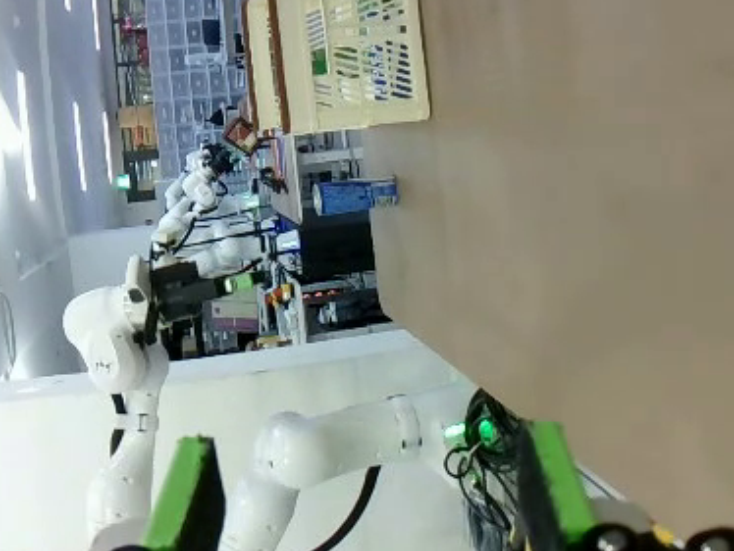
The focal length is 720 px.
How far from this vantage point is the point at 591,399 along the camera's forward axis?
61.1 centimetres

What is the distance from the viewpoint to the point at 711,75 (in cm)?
39.8

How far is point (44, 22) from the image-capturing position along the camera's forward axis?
4493 millimetres

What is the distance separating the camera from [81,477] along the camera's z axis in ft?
6.021

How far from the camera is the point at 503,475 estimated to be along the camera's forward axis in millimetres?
1043

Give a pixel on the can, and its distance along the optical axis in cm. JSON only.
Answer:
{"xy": [354, 195], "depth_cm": 105.6}

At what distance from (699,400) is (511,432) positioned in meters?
0.567

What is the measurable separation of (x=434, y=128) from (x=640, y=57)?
1.446 ft

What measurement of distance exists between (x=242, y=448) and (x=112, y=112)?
465.0cm

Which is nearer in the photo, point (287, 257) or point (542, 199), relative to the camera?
point (542, 199)

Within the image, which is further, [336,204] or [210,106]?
[210,106]

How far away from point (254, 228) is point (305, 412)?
47.74 inches

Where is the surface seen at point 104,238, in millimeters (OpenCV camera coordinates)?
(-1991, -274, 5197)

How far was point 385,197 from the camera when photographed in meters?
1.067

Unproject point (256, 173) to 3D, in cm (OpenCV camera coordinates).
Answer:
(-51.2, -47.3, 327.1)

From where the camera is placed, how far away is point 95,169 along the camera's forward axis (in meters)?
5.573

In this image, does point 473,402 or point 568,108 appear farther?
point 473,402

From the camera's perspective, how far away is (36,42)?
14.433 feet
